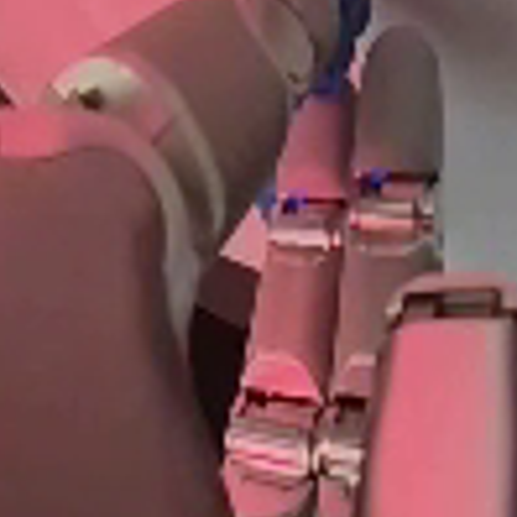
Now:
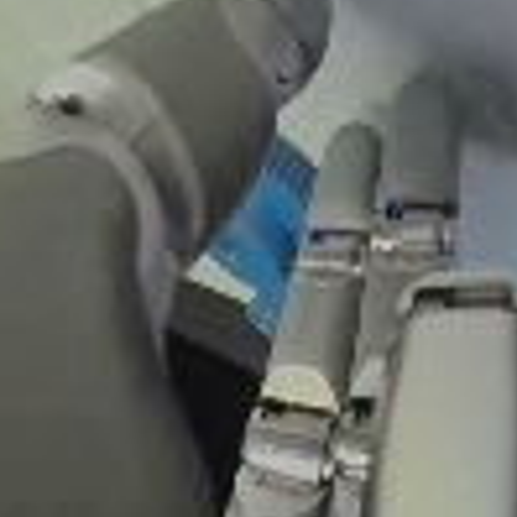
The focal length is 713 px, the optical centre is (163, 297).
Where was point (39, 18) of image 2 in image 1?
out of view
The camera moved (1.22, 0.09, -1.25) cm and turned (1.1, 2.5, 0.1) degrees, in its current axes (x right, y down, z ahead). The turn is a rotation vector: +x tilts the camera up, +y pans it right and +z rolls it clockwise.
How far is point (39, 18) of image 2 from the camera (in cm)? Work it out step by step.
In image 1: out of view, so can't triangulate
Estimated depth ≈ 22.9 cm
